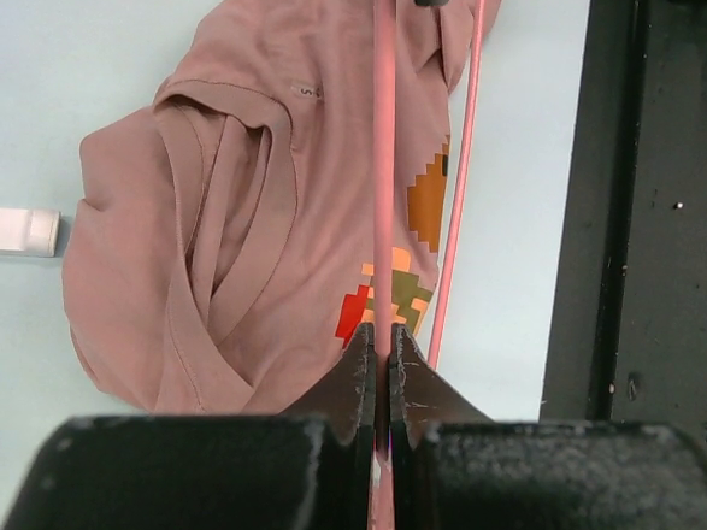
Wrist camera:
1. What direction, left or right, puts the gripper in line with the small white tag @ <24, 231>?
left
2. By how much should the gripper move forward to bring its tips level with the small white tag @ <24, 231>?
0.139 m
